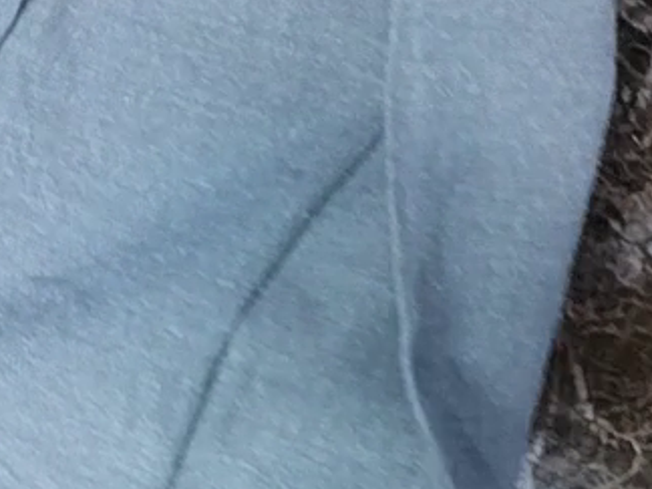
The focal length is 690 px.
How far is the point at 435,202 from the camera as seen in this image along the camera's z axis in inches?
4.95

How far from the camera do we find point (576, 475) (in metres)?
0.152

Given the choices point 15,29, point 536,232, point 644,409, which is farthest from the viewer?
point 15,29

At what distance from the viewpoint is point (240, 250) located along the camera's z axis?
0.158m

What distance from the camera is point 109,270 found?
166mm

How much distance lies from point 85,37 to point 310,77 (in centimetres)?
6.2

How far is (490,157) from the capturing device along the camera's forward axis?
0.408 ft

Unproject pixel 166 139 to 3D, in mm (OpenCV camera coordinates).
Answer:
(-39, -26, 166)

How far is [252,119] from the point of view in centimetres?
16.1

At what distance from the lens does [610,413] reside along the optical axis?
15.1cm

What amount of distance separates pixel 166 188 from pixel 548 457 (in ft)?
0.373

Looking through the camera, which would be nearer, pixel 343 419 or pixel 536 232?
pixel 536 232

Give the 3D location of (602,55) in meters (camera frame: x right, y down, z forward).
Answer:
(0.051, -0.037, 0.120)

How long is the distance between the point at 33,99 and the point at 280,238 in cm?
8.1

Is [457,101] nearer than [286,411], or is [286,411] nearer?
[457,101]

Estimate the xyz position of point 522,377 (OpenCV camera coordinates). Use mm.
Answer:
(37, 25, 126)

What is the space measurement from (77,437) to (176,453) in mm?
28

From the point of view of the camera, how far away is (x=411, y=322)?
12.6 cm

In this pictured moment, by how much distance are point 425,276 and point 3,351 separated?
11.7cm

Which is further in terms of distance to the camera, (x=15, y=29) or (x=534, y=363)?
(x=15, y=29)

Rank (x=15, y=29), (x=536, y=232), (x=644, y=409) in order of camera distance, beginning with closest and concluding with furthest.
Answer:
1. (x=536, y=232)
2. (x=644, y=409)
3. (x=15, y=29)

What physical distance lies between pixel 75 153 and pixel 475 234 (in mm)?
107

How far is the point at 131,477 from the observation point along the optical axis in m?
0.163
